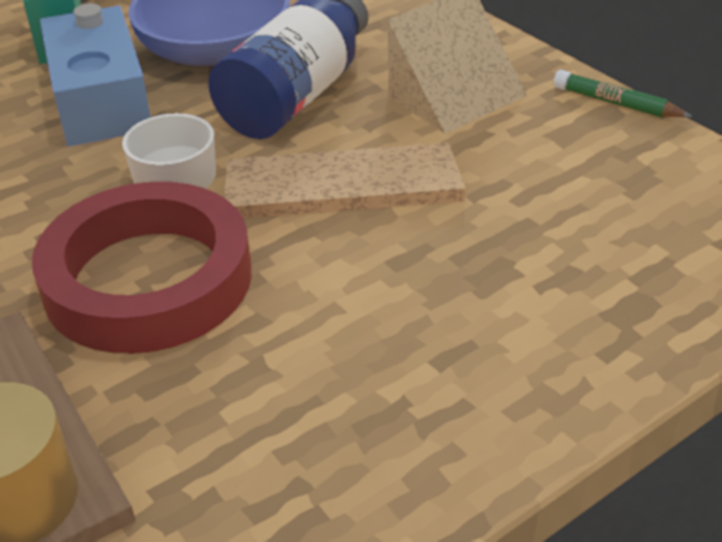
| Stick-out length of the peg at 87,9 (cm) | 0.9 |
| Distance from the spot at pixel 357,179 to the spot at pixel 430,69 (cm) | 9.8 |
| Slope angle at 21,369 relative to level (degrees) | 0 |
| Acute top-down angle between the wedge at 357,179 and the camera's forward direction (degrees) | 86 |
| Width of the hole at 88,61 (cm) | 2.6 |
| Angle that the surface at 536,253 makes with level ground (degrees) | 0 |
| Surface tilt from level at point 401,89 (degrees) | 90 |
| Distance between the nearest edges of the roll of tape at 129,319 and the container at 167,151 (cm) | 1.4 |
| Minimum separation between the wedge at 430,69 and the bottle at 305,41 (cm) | 2.7 |
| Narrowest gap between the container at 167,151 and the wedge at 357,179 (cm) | 0.6 |
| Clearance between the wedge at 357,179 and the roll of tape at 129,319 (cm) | 0.7 |
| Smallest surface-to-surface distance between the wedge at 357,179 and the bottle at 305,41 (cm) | 1.3 |
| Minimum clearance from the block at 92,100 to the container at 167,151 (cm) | 2.7 |
